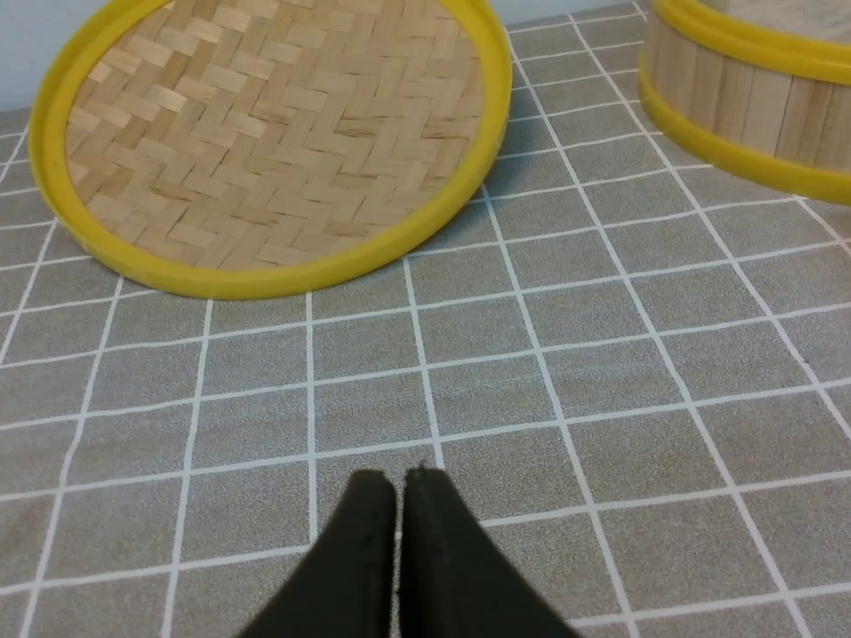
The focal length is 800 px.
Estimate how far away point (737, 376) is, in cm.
30.5
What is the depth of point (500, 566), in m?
0.087
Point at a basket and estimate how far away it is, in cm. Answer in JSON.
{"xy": [785, 107], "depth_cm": 36.8}
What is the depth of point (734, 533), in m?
0.256
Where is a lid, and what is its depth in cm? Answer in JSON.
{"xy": [271, 141], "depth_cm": 45.1}
